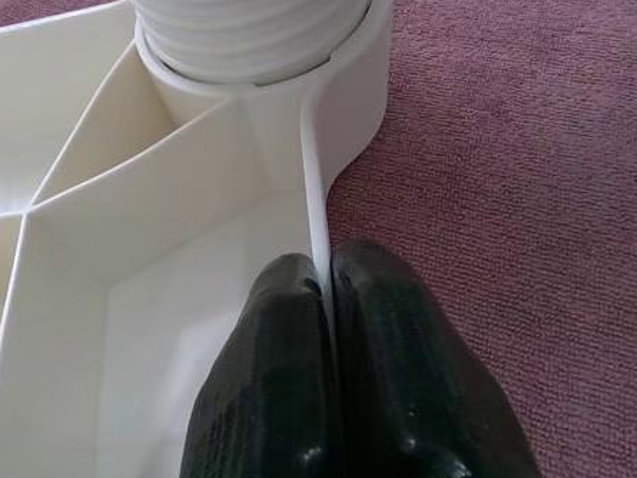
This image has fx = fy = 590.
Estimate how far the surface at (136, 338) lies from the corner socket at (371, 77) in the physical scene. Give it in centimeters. 8.0cm.
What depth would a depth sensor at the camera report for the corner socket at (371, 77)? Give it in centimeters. 12.9cm.
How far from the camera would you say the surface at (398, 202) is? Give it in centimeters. 13.5cm.
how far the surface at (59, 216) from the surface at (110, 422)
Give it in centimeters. 4.6cm.
